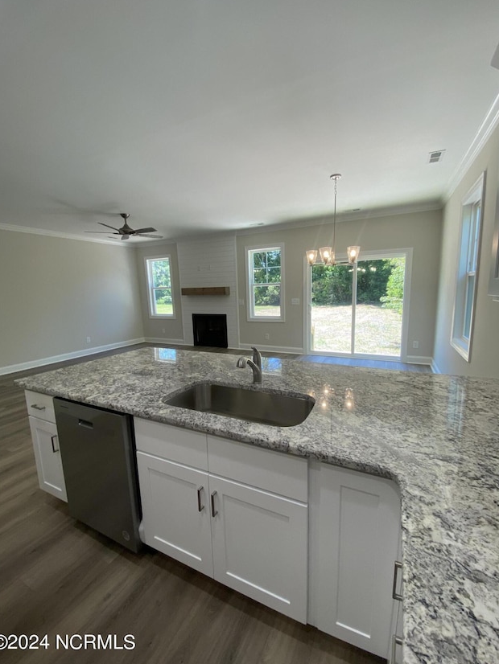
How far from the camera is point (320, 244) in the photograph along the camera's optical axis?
5.58 m

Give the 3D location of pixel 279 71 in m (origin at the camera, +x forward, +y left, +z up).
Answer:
(1.72, -0.19, 1.60)

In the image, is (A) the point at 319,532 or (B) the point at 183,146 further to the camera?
(B) the point at 183,146

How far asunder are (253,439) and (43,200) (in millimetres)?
4496

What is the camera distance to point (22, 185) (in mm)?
3269

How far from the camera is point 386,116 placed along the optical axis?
7.14ft

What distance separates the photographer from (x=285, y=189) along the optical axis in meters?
3.72

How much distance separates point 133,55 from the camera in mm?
1570

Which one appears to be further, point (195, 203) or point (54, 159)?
point (195, 203)

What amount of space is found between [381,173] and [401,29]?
1.96 metres

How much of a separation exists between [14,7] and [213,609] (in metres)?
2.95

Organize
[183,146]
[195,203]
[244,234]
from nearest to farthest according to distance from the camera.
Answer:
[183,146] < [195,203] < [244,234]

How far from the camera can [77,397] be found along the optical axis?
4.81 ft

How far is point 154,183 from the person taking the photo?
337cm

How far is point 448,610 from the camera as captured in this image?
462 millimetres

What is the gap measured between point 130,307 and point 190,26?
270 inches

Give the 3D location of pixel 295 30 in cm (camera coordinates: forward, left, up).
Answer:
(145, -24, 156)

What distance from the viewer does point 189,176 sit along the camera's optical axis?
3214 millimetres

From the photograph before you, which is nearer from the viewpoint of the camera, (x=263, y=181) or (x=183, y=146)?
(x=183, y=146)

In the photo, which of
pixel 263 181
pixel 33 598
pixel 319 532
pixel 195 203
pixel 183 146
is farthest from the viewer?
pixel 195 203

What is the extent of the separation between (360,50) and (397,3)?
28 cm

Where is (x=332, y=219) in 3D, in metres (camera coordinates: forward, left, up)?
(5.36, -1.59, 2.16)

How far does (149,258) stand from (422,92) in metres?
6.73
